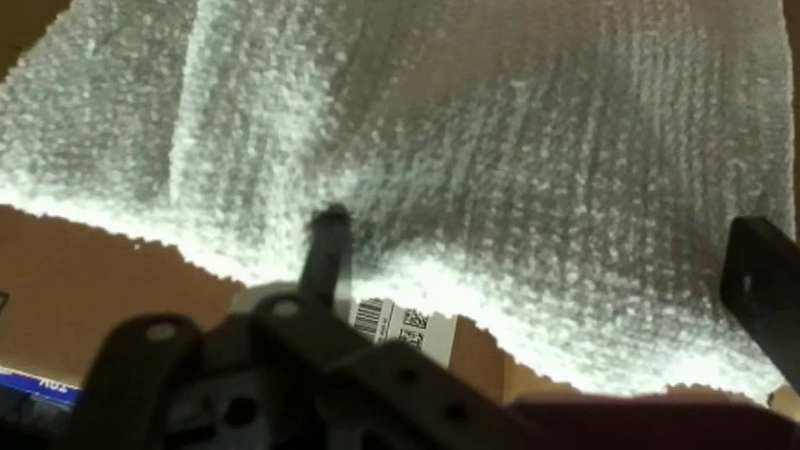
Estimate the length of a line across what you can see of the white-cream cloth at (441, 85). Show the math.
Actual size ≈ 19.4 cm
Opposite edges: (23, 57), (790, 109)
Size in the image = √((790 − 23)² + (109 − 57)²) = 769 px
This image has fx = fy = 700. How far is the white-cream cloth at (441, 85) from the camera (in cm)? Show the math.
Depth = focal length × actual size / size in the image = 700 × 19.4 / 769 = 17.7 cm
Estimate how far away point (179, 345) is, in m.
0.103
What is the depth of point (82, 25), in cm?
18.5
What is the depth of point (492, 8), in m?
0.178
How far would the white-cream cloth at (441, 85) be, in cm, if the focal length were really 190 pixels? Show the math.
Depth = focal length × actual size / size in the image = 190 × 19.4 / 769 = 4.8 cm
